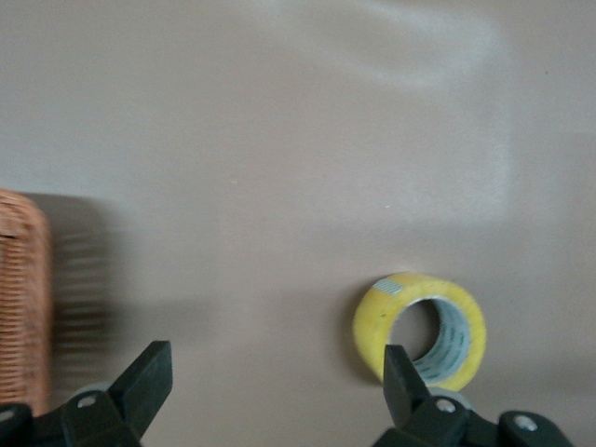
Prompt: left or right for the tape near (452,362)
Response: Right.

Prompt: How far ahead of the fingertips is the tape near (452,362), measured along the gripper's pointing direction?
Response: 161 mm.

